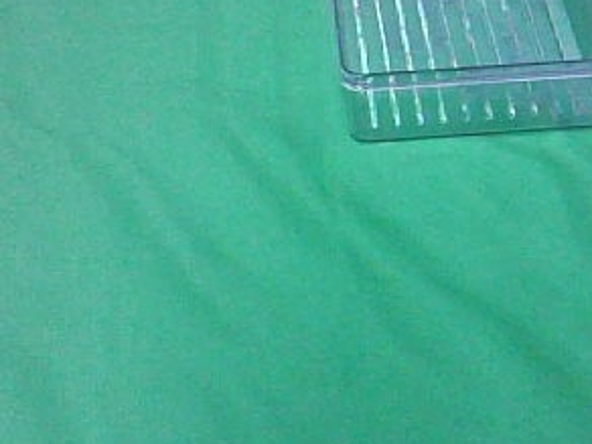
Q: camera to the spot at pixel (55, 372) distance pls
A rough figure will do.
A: 40 cm.
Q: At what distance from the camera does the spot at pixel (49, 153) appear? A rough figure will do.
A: 46 cm.
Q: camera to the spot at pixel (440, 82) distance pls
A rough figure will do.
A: 42 cm.
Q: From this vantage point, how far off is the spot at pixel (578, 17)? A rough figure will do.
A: 49 cm.
